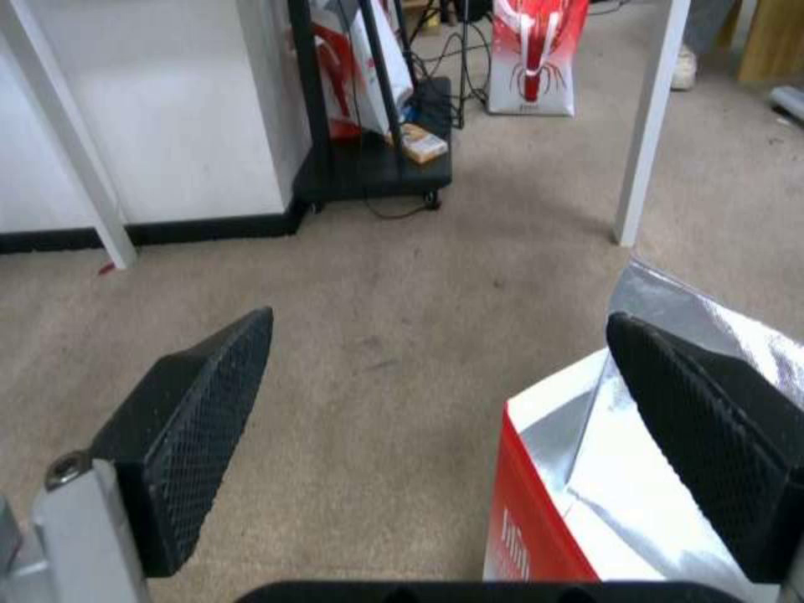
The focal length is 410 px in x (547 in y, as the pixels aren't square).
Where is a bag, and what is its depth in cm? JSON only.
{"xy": [537, 32], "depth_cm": 125.3}
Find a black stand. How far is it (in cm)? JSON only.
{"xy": [339, 170], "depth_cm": 107.3}
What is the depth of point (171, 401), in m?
0.08
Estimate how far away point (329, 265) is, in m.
0.93
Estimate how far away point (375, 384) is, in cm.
69.0
